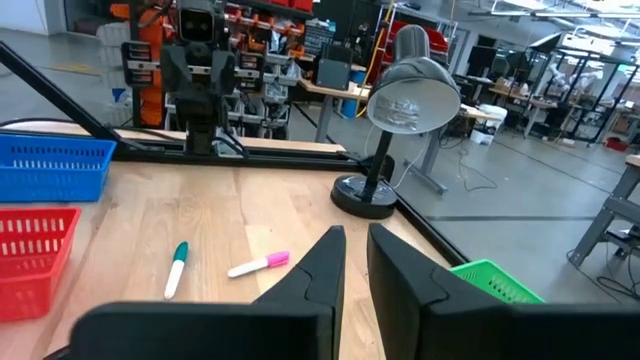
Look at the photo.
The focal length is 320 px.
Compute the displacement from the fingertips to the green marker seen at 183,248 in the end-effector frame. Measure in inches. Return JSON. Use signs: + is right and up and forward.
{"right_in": -7.2, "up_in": -6.4, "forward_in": 9.8}
